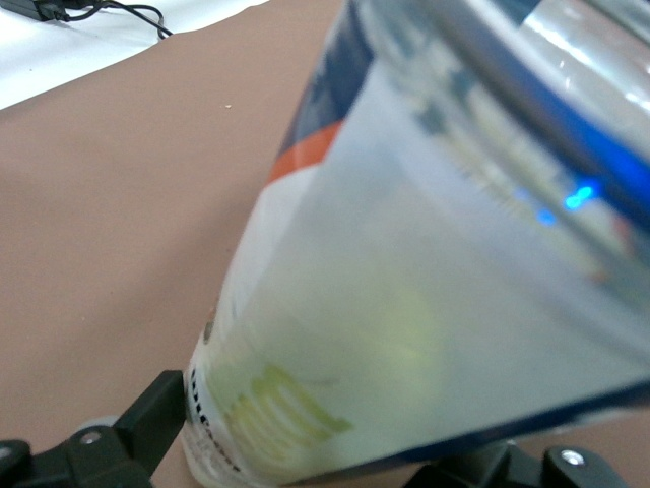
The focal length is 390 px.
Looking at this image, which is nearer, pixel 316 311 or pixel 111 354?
pixel 316 311

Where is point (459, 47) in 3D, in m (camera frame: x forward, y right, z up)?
(0.077, 0.026, 0.040)

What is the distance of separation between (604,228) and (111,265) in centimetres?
29.5

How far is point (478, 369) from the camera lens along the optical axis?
0.250 feet

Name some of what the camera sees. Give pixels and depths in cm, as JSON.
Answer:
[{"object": "can", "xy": [427, 254], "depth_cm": 7.2}]

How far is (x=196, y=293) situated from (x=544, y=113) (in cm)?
24.1

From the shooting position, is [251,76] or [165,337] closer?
[165,337]

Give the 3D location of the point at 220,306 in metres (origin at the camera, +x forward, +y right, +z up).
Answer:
(0.122, -0.033, -0.018)

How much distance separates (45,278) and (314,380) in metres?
0.26

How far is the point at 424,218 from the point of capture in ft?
0.23

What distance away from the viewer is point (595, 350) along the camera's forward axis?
6.9 cm

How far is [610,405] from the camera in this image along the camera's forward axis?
0.08 metres

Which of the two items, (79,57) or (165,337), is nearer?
(165,337)

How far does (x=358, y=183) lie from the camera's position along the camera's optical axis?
77 millimetres

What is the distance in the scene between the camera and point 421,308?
75mm

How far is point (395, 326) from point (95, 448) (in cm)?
8.4

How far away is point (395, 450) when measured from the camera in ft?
0.31

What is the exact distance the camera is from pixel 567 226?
0.216 feet
